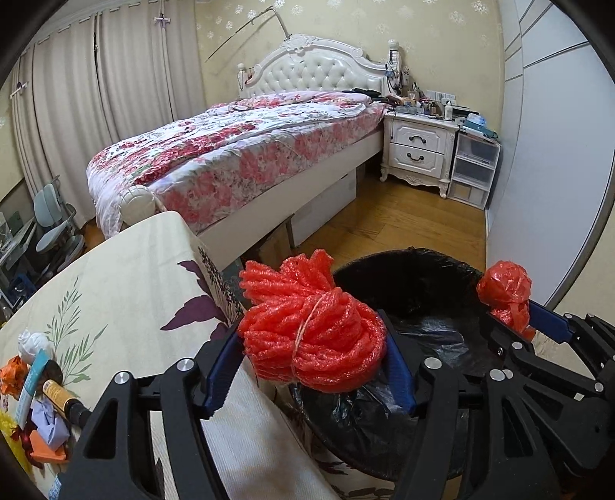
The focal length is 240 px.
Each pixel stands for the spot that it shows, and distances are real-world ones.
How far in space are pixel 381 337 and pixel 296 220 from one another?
40.99 inches

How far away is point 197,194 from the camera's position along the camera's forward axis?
580 mm

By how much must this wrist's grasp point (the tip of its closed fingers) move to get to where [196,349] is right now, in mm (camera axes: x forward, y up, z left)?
(14, -29, 79)

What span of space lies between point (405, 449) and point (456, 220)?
4.851 feet

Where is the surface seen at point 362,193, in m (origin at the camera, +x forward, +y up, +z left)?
(1.587, 0.454, -0.378)

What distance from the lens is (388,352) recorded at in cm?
8.8

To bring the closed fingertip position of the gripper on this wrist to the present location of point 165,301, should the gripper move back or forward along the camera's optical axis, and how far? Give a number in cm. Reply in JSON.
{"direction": "forward", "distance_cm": 4.6}

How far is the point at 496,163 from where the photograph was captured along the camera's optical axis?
1.117 m

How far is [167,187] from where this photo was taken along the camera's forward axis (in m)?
0.497

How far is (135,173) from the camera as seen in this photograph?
488mm

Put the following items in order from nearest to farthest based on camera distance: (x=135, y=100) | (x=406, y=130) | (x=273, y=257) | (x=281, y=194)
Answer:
(x=281, y=194) < (x=273, y=257) < (x=406, y=130) < (x=135, y=100)

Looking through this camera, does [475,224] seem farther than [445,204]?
No

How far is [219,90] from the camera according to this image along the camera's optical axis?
2.461 meters

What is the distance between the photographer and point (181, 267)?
21.1 cm

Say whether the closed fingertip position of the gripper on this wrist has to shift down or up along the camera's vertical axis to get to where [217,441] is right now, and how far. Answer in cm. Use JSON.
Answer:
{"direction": "down", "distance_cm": 7.0}

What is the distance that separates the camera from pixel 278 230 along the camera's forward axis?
1008 millimetres

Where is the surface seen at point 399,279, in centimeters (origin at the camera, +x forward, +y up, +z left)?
(31.1, -3.0, -12.5)

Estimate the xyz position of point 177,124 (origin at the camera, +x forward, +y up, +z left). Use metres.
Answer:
(1.618, 1.200, 1.175)

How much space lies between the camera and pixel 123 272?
207 millimetres

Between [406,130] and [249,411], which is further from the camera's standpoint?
[406,130]

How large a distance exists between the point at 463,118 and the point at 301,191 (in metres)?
1.391

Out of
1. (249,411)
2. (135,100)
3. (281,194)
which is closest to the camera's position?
(249,411)

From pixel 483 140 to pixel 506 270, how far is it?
5.282 feet

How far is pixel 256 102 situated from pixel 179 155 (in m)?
1.316

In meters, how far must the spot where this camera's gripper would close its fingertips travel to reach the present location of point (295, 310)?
0.038

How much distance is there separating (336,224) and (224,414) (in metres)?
1.270

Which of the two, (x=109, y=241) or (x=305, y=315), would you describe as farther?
(x=109, y=241)
